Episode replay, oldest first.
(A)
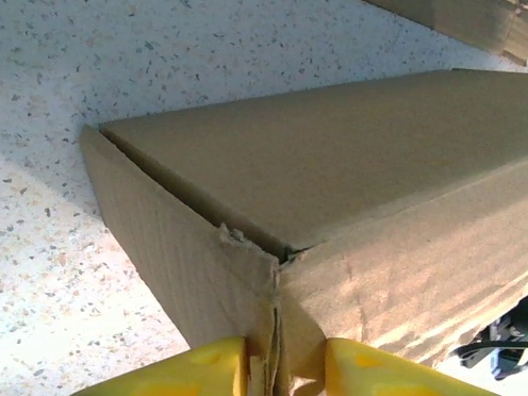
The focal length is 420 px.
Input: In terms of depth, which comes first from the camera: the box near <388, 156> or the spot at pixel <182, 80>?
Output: That would be the box near <388, 156>.
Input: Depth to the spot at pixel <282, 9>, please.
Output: The depth is 25.2 cm.
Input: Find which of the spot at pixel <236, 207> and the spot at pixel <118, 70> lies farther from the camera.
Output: The spot at pixel <118, 70> is further.
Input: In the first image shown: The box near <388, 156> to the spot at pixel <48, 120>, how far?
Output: The distance is about 15.7 cm.
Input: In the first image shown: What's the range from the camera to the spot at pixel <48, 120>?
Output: That's 19.8 cm.
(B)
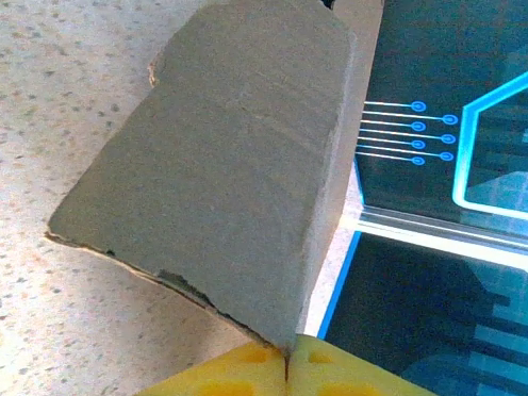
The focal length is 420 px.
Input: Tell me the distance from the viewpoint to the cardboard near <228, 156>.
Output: About 10.3 cm from the camera.
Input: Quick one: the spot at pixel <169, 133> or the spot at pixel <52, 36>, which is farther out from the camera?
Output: The spot at pixel <52, 36>, by depth.
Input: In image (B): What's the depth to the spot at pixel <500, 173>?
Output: 55.2 cm.
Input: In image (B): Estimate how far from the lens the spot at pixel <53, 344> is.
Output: Roughly 20.9 cm.
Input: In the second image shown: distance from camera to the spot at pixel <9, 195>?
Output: That's 17.7 cm.
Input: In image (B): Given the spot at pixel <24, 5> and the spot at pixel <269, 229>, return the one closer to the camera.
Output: The spot at pixel <269, 229>, I think.
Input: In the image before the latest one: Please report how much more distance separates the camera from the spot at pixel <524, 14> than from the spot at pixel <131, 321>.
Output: Roughly 15.0 cm.
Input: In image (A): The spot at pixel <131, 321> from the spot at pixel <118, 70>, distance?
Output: They're about 13.4 cm apart.
